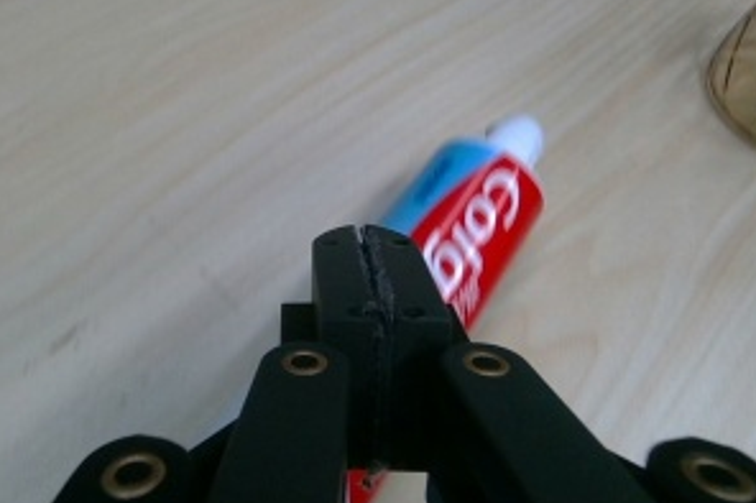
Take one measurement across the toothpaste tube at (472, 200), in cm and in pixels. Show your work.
Actual size ≈ 3.7 cm
Endpoints: (427, 163), (522, 242)
Size in pixels = √((522 - 427)² + (242 - 163)²) = 124 px
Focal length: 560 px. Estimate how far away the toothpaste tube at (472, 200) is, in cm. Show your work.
Distance = focal length · actual size / size in pixels = 560 · 3.7 / 124 = 16.7 cm
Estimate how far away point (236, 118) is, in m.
0.206
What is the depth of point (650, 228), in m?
0.195
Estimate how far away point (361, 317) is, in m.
0.079
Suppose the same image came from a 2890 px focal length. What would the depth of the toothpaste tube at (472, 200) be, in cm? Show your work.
Distance = focal length · actual size / size in pixels = 2890 · 3.7 / 124 = 86.2 cm
